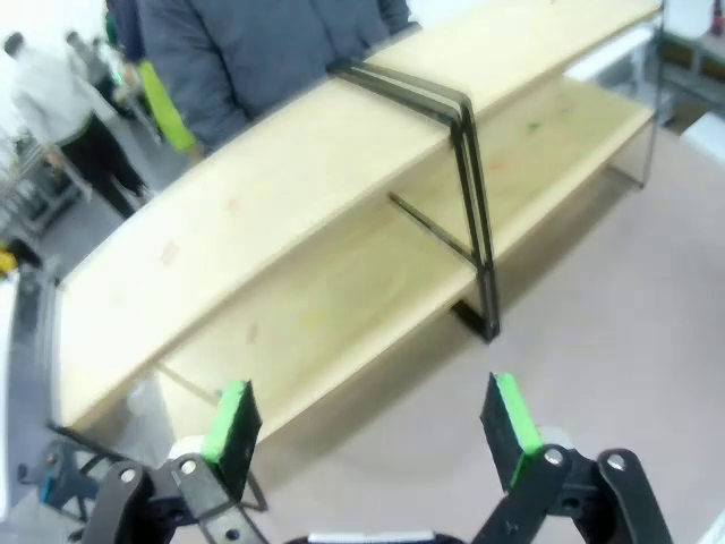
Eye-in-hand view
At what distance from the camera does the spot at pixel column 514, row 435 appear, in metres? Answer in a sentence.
Relative to the camera, the spot at pixel column 514, row 435 sits at a depth of 0.102 meters.
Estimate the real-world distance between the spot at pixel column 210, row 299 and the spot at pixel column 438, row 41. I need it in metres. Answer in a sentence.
Going straight from the spot at pixel column 210, row 299 to the spot at pixel column 438, row 41 covers 0.355 meters.
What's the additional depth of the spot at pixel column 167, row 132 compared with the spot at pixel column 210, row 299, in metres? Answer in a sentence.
The depth offset of the spot at pixel column 167, row 132 relative to the spot at pixel column 210, row 299 is 2.472 meters.
